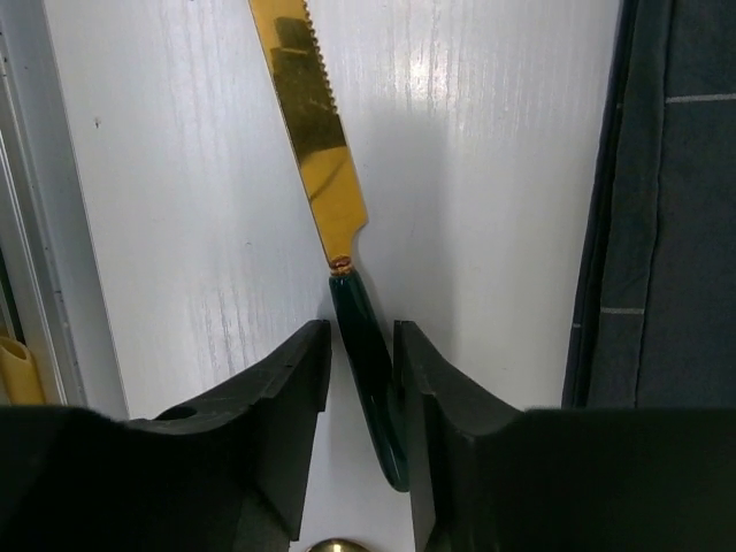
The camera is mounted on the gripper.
Operator: Ranking the knife and the dark green handle by distance from the camera, which comes out farther?
Robot: dark green handle
Operator: Not the length, the width: how wide is the dark green handle? I need it in centimeters.
Robot: 1.2
Operator: Can you measure the dark green handle at (x=363, y=342) to the knife at (x=284, y=28)? I need it in centimeters.
Robot: 9.4
